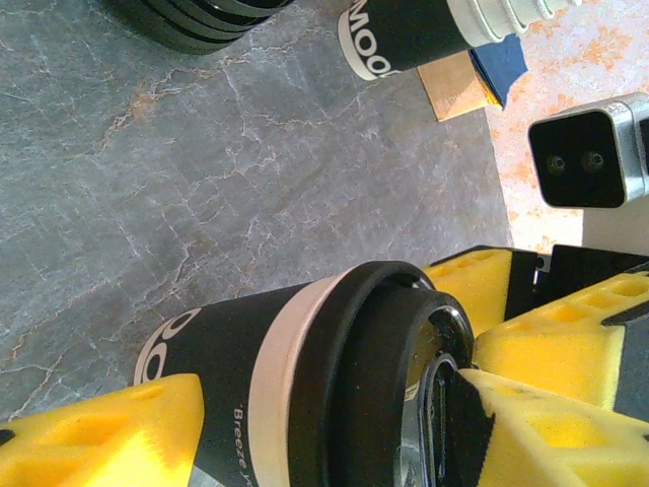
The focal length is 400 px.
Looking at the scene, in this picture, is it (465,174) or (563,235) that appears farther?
(563,235)

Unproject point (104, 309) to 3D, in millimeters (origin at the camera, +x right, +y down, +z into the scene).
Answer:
(-91, 28, 168)

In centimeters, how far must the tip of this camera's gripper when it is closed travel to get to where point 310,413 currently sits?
0.6

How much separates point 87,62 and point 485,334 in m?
0.20

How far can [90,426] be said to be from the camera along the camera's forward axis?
72 mm

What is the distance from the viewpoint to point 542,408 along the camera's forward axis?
0.07 m

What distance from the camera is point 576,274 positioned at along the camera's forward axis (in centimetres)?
17.8

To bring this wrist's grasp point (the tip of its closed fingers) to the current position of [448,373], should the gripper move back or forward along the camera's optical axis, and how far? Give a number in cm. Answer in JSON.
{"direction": "forward", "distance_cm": 2.3}

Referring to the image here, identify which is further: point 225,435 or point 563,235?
point 563,235

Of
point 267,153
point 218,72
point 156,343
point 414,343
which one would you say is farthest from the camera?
point 267,153

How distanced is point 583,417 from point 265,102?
23.8cm

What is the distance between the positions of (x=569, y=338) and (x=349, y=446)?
0.07 metres

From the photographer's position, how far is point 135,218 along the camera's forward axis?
0.18 m

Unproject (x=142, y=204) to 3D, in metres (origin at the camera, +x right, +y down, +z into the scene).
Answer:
(-0.083, -0.019, 0.187)

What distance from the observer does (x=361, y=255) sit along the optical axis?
31.5 centimetres

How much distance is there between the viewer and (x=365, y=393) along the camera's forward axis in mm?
92

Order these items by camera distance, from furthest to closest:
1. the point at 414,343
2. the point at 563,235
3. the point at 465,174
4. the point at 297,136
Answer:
the point at 563,235, the point at 465,174, the point at 297,136, the point at 414,343

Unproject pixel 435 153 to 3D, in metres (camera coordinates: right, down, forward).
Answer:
(0.130, -0.102, 0.448)

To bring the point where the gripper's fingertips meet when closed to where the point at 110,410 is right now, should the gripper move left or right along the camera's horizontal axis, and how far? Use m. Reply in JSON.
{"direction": "left", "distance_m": 0.040}

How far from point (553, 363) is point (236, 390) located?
0.300 feet

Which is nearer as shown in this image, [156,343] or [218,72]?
[156,343]

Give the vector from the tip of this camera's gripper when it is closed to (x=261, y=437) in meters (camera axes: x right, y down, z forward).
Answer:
(-0.016, 0.015, 0.008)

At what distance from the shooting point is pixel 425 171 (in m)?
0.42

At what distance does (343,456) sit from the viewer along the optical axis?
90 millimetres

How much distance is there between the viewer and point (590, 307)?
125mm

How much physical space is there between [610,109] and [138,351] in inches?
8.57

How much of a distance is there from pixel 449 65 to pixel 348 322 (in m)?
0.40
